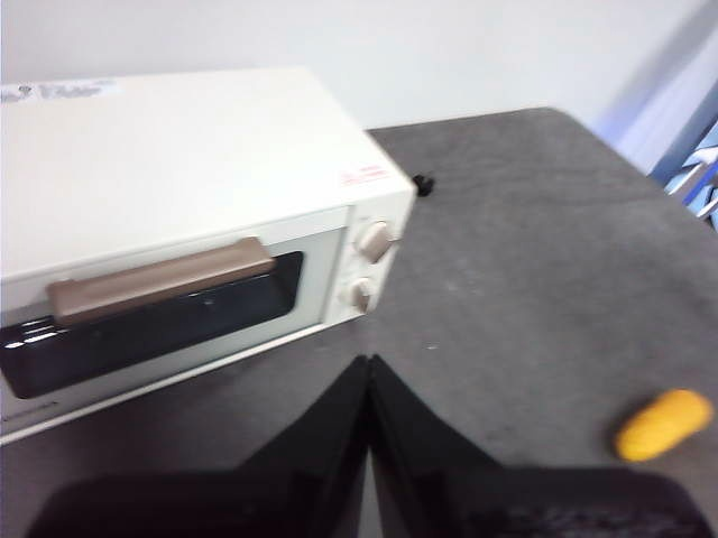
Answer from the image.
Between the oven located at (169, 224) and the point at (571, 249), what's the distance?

60.0cm.

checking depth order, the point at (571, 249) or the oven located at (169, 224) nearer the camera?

The oven located at (169, 224).

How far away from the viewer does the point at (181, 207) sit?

34.9cm.

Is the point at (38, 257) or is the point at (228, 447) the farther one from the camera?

The point at (228, 447).

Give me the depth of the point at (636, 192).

90.9cm.

